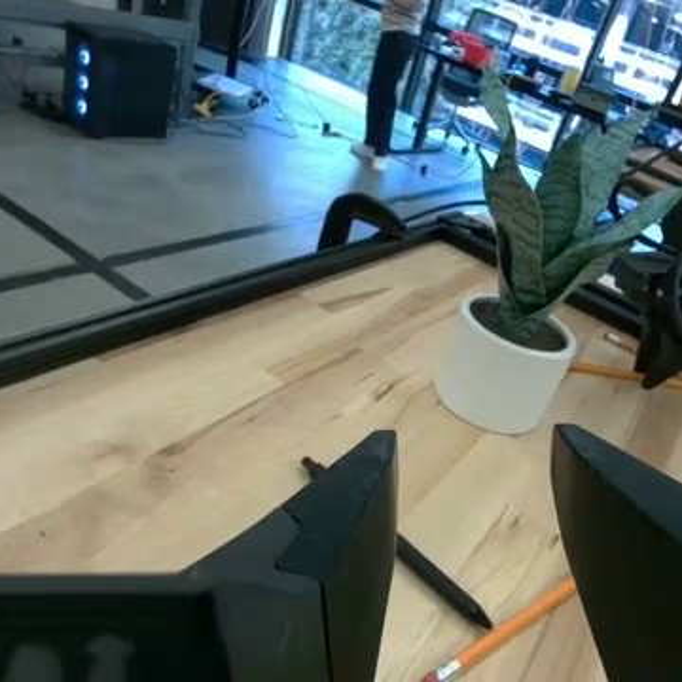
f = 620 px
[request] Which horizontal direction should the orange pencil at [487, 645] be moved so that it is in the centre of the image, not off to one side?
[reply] left
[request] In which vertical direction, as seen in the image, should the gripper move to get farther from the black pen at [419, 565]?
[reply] up
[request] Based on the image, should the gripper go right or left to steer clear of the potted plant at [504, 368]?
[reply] left
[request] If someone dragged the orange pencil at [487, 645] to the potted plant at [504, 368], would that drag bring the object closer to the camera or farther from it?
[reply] farther
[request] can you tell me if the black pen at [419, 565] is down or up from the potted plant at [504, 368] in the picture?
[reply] down
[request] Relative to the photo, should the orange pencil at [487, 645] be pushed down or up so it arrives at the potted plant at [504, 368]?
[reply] up
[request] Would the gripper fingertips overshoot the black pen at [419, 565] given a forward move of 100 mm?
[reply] no
